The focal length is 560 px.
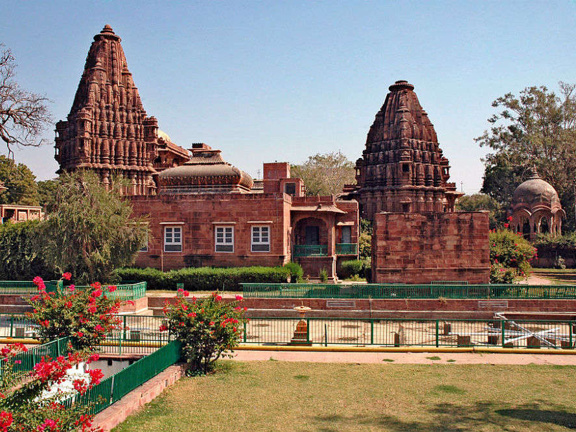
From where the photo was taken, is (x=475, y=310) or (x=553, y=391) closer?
(x=553, y=391)

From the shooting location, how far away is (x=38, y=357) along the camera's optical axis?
13139 mm

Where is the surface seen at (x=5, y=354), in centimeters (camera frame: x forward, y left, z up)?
(850, 429, -211)

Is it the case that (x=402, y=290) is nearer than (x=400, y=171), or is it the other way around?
(x=402, y=290)

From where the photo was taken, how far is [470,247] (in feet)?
85.4

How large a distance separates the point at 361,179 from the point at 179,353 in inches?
1707

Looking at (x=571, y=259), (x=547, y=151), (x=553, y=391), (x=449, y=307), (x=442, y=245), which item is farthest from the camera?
(x=547, y=151)

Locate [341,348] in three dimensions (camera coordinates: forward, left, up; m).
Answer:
(16.91, -1.59, -3.97)

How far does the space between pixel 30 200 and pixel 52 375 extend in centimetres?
7058

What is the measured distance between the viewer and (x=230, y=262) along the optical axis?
92.5 feet

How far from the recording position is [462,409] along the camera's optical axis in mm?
11338

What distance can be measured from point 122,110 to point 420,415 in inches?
1586

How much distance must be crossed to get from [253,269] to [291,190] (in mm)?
11195

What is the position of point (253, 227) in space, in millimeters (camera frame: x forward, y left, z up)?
(28348, 1763, -587)

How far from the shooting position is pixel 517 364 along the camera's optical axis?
15308mm

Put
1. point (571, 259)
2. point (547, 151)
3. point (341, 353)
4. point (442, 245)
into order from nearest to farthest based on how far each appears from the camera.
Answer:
point (341, 353)
point (442, 245)
point (571, 259)
point (547, 151)

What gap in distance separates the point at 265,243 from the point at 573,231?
39491 millimetres

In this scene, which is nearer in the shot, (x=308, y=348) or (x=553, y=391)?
(x=553, y=391)

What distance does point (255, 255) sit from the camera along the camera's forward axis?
28.1m

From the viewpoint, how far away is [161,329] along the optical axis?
14366 millimetres

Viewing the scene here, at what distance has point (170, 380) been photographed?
12556 mm

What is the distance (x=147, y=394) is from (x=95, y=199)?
14.8 meters

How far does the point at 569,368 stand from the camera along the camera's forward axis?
1486cm
